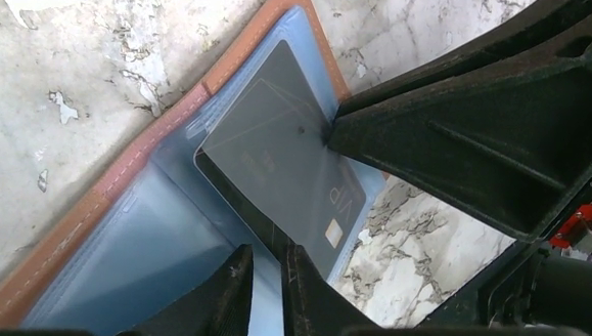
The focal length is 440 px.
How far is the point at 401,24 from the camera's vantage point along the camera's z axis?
0.715ft

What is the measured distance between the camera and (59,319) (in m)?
0.114

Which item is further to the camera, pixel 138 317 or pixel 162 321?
pixel 138 317

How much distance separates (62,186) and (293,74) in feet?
0.285

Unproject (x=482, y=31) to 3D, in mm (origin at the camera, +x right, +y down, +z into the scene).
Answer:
(115, -84, 282)

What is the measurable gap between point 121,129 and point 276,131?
0.054 metres

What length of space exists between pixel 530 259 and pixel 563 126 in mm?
275

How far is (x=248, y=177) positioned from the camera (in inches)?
5.87

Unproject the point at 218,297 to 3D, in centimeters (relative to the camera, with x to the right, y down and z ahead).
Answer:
(-1.7, 2.8, 9.2)

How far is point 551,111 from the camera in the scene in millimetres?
141

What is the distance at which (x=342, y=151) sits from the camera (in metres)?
0.166

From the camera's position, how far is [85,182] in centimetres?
11.8

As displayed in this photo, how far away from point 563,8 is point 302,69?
88mm

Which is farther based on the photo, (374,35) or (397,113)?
(374,35)

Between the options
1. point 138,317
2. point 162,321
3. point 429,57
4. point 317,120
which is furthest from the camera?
point 429,57

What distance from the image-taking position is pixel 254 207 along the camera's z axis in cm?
15.2

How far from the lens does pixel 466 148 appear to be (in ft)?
0.511

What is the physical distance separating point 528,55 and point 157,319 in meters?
0.129

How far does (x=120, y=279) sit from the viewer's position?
0.126m

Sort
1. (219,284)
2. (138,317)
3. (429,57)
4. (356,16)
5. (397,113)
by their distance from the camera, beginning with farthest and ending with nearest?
(429,57) → (356,16) → (397,113) → (138,317) → (219,284)

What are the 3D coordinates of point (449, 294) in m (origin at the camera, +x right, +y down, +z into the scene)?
(0.102, 0.084, 0.292)

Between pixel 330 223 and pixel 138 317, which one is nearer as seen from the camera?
pixel 138 317

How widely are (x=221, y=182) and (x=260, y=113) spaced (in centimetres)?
2.8
